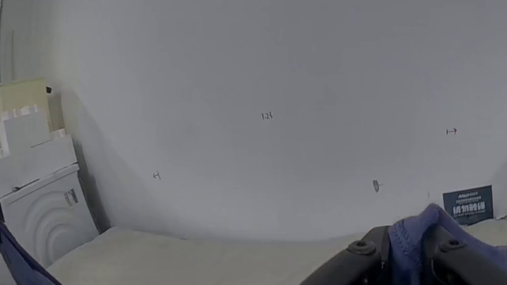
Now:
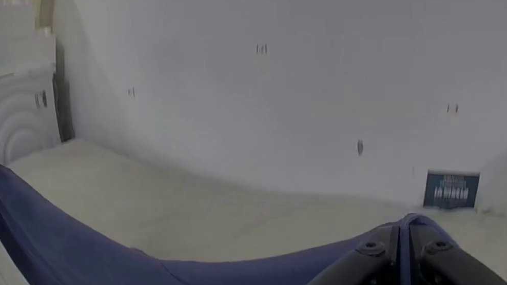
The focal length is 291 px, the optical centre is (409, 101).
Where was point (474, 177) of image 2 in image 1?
[487, 187]
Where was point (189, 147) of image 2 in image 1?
[220, 214]
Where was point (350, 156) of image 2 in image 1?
[366, 195]
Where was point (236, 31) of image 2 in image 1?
[238, 103]
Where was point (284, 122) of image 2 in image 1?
[301, 176]
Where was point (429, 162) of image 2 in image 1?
[443, 185]
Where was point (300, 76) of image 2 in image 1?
[305, 132]
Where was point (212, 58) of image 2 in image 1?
[222, 131]
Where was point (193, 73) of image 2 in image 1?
[209, 148]
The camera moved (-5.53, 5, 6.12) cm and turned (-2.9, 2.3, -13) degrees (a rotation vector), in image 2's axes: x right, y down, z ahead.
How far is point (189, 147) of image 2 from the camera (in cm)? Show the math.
Match in image 1: (220, 214)
Lens distortion: too large to triangulate
Depth ≈ 87.0 cm
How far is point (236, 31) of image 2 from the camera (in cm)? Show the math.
Match in image 1: (238, 103)
Lens distortion: too large to triangulate
Depth ≈ 80.8 cm
